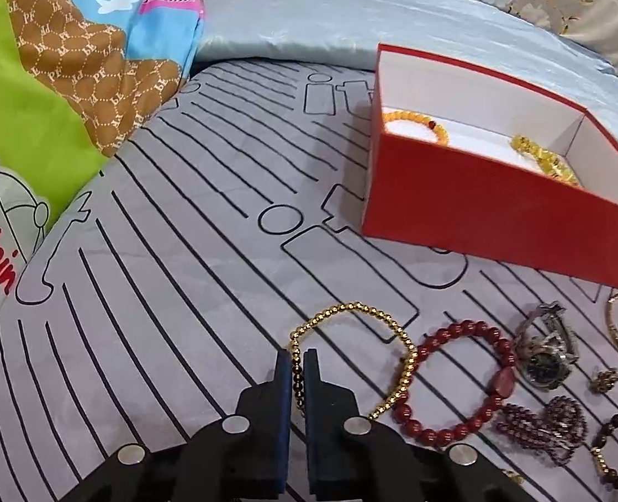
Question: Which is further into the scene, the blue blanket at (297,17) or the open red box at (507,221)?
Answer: blue blanket

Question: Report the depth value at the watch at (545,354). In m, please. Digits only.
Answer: 0.129

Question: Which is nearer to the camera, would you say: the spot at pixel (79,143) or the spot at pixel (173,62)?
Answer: spot at pixel (79,143)

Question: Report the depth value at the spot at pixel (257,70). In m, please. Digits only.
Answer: 0.361

